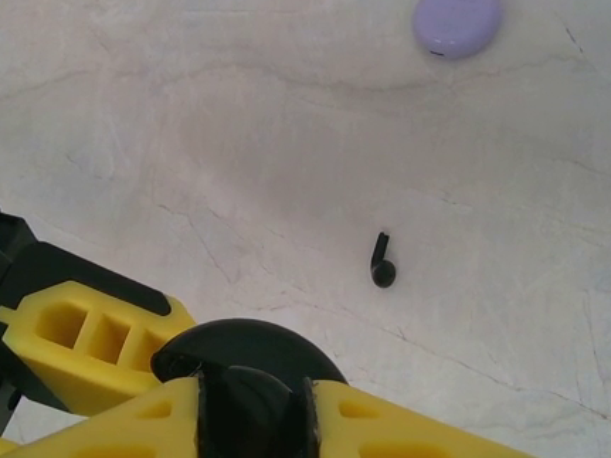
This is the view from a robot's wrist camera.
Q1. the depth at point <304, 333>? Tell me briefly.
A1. Depth: 33.3 centimeters.

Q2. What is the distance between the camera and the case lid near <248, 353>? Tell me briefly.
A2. 11.5 centimeters.

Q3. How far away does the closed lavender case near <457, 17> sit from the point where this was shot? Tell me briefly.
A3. Approximately 33.0 centimeters.

